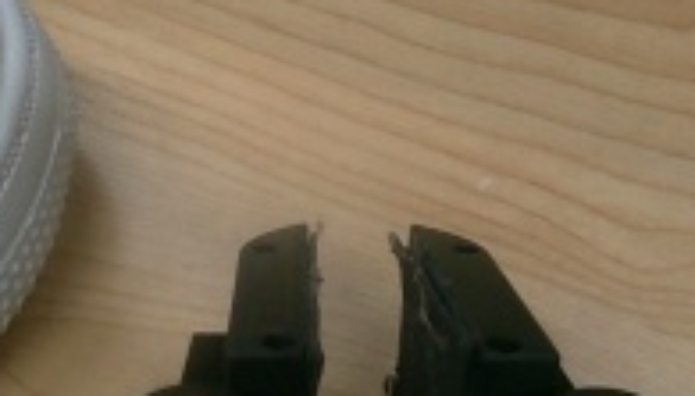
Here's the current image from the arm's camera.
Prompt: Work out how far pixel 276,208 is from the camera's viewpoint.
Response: 0.144 meters

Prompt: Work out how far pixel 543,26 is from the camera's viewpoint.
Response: 0.173 meters

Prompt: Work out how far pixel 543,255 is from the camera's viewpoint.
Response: 0.143 meters

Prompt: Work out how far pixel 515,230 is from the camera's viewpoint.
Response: 0.145 meters

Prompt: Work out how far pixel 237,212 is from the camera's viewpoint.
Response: 0.143 meters

